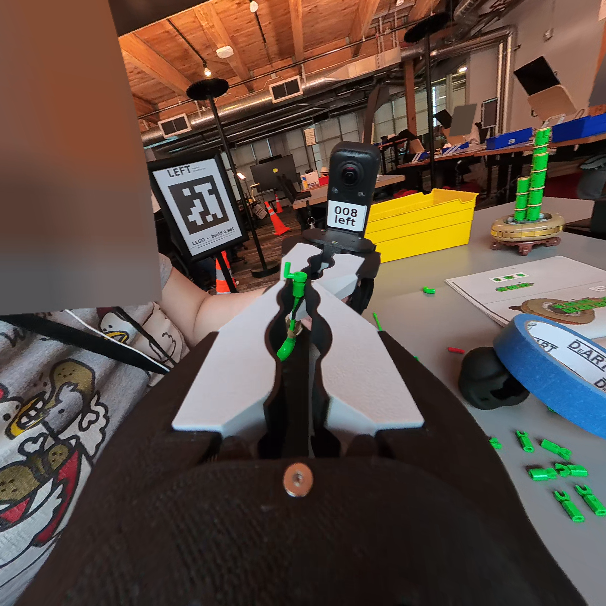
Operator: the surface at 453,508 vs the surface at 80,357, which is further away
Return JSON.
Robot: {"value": "surface at 80,357"}
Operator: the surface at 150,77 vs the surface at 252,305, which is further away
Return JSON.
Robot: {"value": "surface at 150,77"}
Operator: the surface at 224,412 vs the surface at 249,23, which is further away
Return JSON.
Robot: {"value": "surface at 249,23"}
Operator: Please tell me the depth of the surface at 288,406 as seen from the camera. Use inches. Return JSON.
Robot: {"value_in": 9.7}
